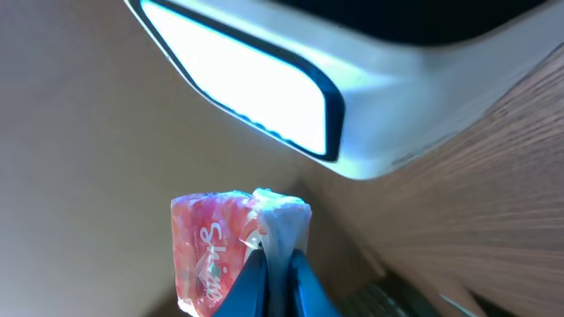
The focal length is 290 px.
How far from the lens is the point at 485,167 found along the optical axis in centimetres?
14.5

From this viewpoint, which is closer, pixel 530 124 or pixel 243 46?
pixel 243 46

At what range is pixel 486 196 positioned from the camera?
16.0cm

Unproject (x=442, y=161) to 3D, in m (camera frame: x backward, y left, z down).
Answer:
(-0.174, -0.100, 0.002)

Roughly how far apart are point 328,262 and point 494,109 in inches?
33.51

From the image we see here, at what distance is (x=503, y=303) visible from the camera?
0.236 meters

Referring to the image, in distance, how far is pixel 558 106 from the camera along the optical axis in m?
0.096

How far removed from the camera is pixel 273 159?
0.523 meters

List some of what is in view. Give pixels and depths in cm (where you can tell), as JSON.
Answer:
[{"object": "white barcode scanner", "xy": [263, 84]}, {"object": "pink-red packet", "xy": [216, 251], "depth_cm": 10.8}]

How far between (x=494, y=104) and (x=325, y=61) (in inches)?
3.56

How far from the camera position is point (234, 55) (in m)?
0.092

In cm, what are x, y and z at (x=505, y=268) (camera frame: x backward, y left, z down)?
(-19.5, -15.6, 7.6)

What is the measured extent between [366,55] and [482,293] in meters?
0.300

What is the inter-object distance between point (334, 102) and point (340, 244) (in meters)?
0.874

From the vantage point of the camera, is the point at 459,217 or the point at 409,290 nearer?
the point at 459,217

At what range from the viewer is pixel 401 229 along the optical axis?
0.342 m

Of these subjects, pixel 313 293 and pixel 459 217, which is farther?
pixel 459 217

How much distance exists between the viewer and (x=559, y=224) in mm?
129
